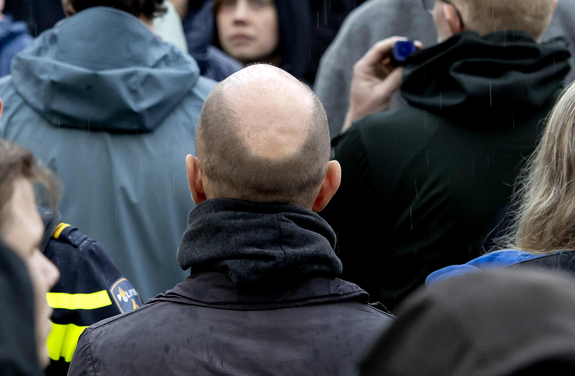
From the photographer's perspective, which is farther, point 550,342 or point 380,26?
point 380,26

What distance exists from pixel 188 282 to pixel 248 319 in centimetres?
22

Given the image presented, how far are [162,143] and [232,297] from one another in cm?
283

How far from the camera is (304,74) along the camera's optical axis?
50.6ft

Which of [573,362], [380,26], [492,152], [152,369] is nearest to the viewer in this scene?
[573,362]

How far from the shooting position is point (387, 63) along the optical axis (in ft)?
35.9

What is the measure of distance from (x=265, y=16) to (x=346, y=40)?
104 inches

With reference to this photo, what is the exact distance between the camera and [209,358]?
6.92m

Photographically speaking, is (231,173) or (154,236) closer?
(231,173)

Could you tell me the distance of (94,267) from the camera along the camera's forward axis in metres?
8.07

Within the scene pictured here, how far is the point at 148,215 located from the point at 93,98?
42 centimetres

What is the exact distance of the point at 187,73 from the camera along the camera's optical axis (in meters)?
10.1

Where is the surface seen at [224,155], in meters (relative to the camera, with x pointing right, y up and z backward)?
(-0.15, 0.08, -7.41)

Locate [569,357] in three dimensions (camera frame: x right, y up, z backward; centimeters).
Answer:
(39, -23, -423)

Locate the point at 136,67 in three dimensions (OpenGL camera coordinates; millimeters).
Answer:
(-488, 390, -9911)

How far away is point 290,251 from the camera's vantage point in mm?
7085

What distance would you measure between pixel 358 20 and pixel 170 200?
267cm

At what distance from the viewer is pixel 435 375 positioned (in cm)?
438

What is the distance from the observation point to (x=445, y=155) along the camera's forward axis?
368 inches

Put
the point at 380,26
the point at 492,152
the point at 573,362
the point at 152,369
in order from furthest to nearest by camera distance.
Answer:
the point at 380,26 → the point at 492,152 → the point at 152,369 → the point at 573,362

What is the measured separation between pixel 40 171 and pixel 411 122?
367cm

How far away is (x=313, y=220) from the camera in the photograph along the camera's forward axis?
286 inches
